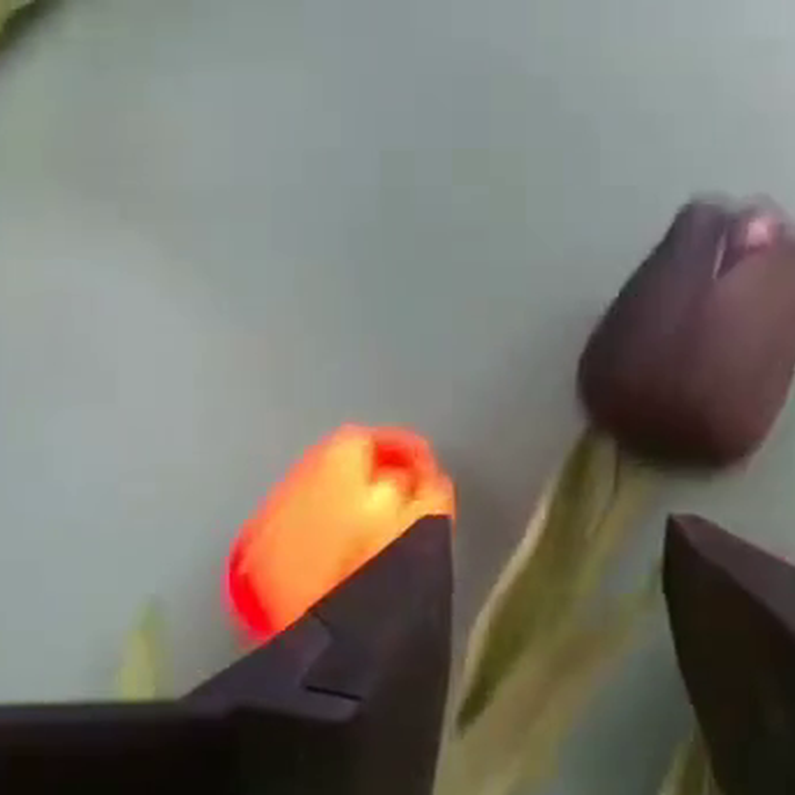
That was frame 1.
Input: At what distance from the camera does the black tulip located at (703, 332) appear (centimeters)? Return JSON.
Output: {"answer_cm": 10.5}
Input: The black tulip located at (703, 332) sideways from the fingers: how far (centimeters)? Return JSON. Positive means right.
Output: {"right_cm": 1.7}
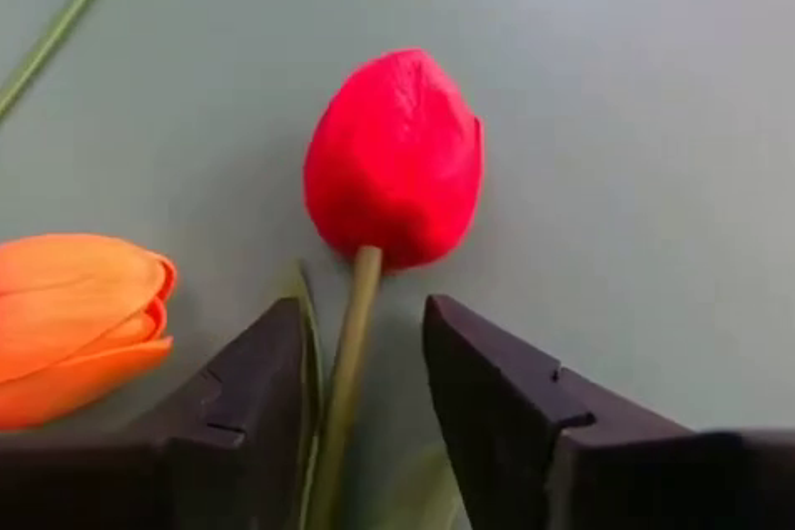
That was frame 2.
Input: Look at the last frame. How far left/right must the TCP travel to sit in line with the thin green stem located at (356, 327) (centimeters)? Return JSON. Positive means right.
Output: {"right_cm": -0.5}
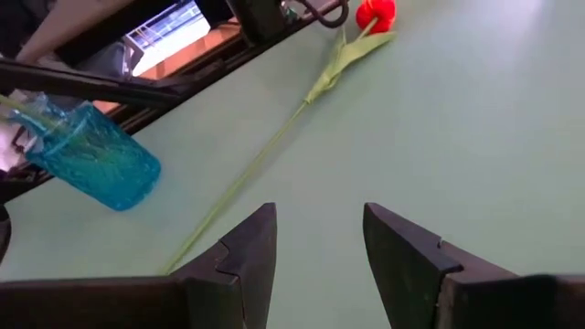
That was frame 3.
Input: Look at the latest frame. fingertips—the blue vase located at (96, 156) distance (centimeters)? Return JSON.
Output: {"answer_cm": 21.3}
